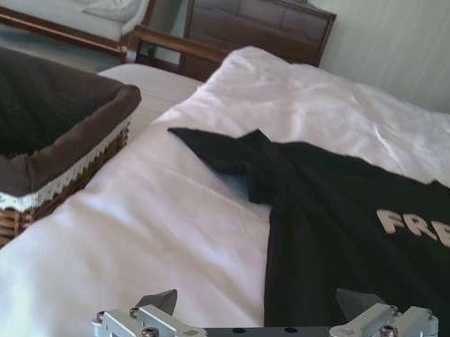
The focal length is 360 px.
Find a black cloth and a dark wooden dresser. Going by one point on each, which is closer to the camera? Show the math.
Black cloth: at (352, 227), depth ~ 41.6 cm
Dark wooden dresser: at (288, 28), depth ~ 267.3 cm
Compare the depths: 41.6 < 267.3
Closer to the camera: black cloth
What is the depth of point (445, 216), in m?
0.515
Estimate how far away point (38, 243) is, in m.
0.248
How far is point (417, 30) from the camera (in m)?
2.981
